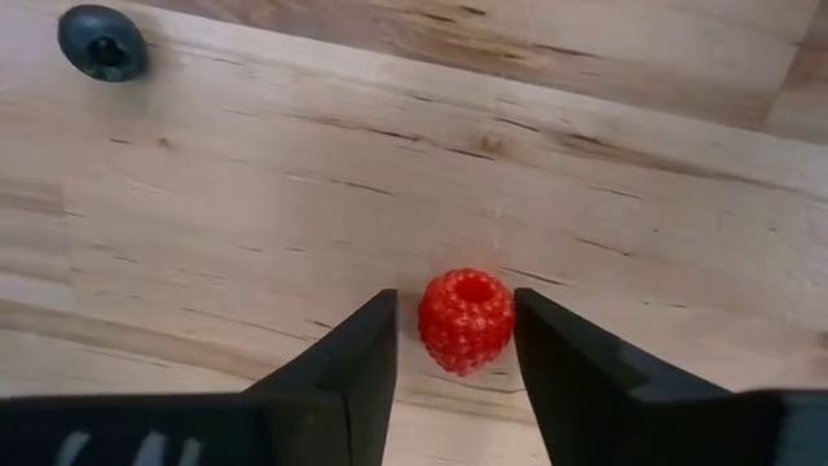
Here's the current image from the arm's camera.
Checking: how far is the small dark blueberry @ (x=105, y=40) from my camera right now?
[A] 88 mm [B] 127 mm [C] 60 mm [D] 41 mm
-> A
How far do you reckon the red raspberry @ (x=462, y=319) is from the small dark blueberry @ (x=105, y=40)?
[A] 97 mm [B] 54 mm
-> A
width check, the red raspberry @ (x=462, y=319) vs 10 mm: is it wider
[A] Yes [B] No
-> A
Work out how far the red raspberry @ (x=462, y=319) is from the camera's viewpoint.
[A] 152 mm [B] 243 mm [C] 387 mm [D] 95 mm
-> D
